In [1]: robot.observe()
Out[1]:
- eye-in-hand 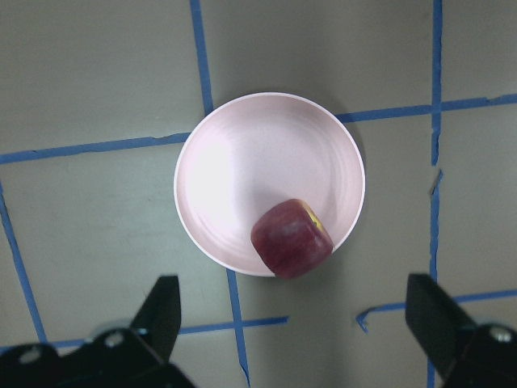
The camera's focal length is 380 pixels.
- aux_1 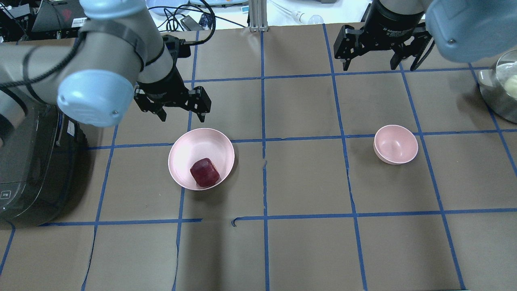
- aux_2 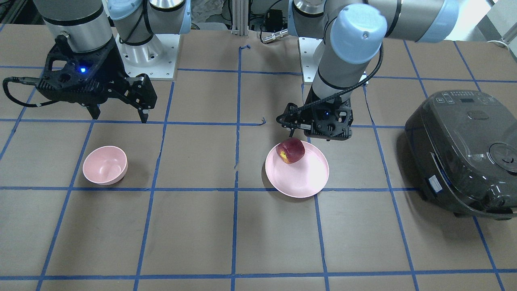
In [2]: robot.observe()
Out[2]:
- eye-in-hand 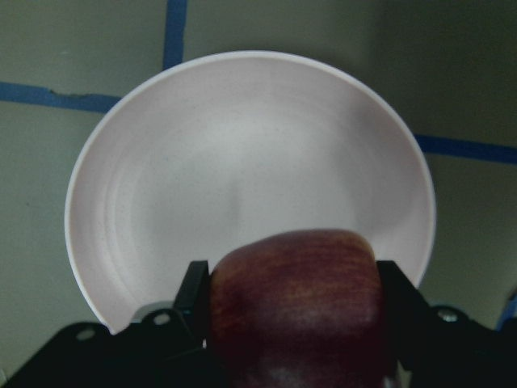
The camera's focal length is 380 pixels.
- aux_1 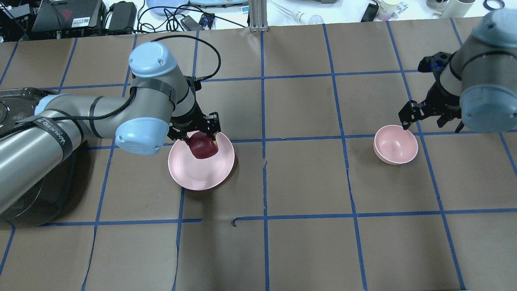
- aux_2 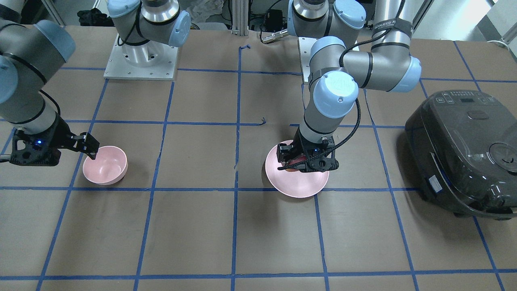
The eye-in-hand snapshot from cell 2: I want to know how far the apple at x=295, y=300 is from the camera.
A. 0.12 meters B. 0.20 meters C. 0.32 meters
A
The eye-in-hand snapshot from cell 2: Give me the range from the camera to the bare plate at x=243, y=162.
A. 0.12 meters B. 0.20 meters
B
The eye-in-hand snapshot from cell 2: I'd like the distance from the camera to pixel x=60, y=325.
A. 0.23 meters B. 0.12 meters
A
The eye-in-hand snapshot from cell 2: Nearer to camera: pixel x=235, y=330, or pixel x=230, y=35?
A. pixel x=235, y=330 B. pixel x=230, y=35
A
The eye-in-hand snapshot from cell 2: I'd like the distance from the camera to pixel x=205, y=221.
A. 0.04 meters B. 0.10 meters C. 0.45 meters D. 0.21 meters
D
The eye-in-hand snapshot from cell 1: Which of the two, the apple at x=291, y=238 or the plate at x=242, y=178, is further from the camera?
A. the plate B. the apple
A
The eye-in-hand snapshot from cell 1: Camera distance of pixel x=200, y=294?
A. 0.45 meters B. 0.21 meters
A
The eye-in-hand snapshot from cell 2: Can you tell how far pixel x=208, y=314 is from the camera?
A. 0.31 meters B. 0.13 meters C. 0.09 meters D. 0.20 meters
B
